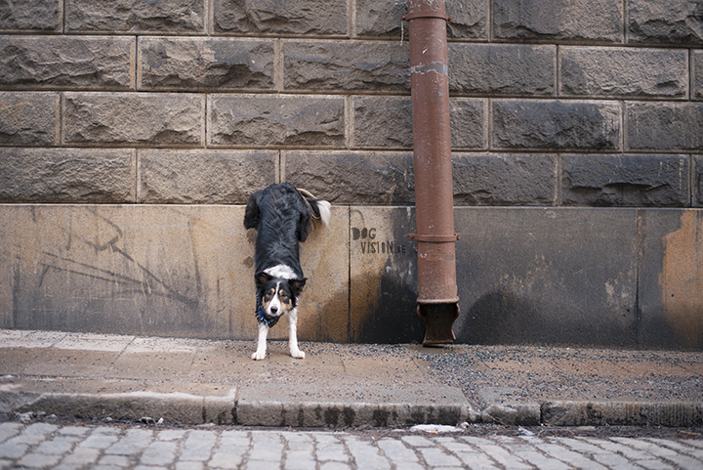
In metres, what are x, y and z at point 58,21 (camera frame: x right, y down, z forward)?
(-3.03, -2.21, 5.47)

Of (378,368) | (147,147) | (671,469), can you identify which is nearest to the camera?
(671,469)

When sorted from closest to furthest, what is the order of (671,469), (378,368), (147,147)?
(671,469)
(378,368)
(147,147)

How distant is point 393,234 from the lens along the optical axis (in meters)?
5.64

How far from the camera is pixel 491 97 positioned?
225 inches

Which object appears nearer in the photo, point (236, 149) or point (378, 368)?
point (378, 368)

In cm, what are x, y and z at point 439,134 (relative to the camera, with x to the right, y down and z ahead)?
(86, -98, 516)

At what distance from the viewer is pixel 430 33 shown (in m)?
5.17

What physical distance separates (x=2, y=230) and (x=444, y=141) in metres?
4.57

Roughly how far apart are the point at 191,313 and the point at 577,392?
3.72 metres

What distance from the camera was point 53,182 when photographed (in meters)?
5.44

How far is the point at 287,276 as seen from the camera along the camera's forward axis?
4.89m

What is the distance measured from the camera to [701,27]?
5.79 m

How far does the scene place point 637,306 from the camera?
5.70m

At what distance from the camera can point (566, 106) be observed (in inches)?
225

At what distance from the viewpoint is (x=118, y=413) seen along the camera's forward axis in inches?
144

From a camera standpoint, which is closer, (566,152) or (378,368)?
(378,368)

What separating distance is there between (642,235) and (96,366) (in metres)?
5.51

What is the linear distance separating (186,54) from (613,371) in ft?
17.0

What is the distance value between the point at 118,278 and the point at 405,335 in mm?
3054

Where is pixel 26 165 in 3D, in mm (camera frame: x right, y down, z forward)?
(-3328, -711, 5438)

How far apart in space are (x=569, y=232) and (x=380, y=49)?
2.81 metres

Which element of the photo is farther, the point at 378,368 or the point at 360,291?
the point at 360,291
